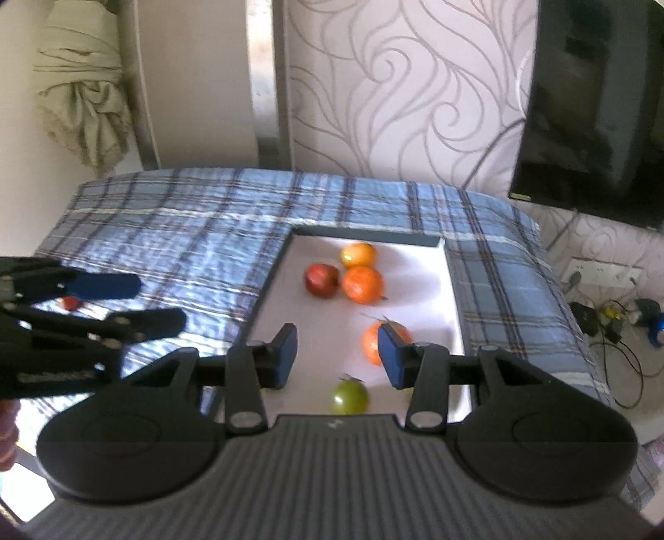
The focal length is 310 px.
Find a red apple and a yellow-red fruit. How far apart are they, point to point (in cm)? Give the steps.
Red apple: at (321, 279), depth ≈ 28.8 cm
Yellow-red fruit: at (358, 254), depth ≈ 31.8 cm
Gap in the image plane ≈ 4.3 cm
Depth gap = 31.8 − 28.8 = 3.0 cm
Total distance = √(gap in the image plane² + depth gap²) = √(4.3² + 3.0²) = 5.2 cm
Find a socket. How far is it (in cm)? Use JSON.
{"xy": [601, 272], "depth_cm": 64.6}
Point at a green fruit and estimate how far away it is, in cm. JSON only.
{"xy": [350, 397], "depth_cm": 19.1}
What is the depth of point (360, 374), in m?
0.23
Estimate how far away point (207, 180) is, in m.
0.49
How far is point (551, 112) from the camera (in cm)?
40.0
